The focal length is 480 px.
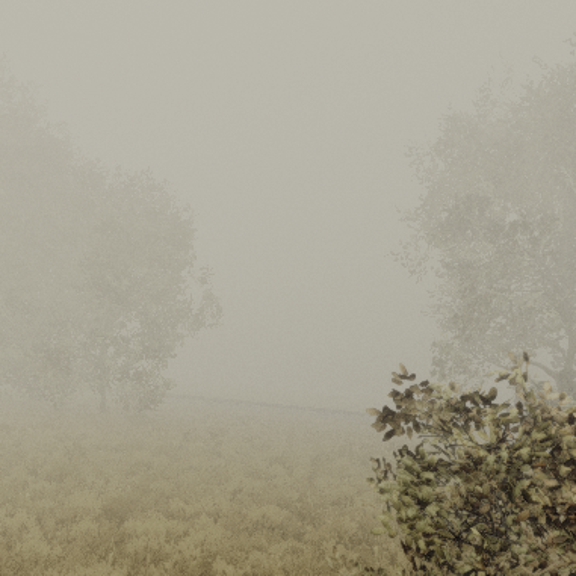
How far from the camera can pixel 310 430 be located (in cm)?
2534

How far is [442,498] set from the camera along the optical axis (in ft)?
17.2

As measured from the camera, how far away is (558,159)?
65.7 feet

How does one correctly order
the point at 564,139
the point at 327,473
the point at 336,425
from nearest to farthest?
the point at 327,473
the point at 564,139
the point at 336,425

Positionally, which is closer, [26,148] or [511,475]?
[511,475]

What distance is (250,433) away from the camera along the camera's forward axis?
74.2 feet

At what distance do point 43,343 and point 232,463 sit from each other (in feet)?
36.3

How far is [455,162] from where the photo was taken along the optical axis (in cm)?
2231

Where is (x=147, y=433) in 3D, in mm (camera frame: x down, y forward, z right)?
(6302, 19768, -6071)

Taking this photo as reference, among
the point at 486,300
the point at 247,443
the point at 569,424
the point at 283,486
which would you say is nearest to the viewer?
the point at 569,424

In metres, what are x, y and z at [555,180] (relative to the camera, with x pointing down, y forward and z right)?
(-4.14, 21.28, 10.84)

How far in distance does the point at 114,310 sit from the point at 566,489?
65.6ft

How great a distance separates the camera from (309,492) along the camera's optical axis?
39.1 feet

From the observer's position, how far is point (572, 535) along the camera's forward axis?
14.5 ft

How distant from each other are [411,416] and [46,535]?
649 centimetres

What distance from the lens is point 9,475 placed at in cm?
1108

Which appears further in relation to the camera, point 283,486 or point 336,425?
point 336,425

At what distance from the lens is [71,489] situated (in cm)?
999

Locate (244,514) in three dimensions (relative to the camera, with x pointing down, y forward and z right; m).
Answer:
(4.85, 9.65, -0.94)

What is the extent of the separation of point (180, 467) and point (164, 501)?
3.22 m

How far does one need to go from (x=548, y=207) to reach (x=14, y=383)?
26112 mm
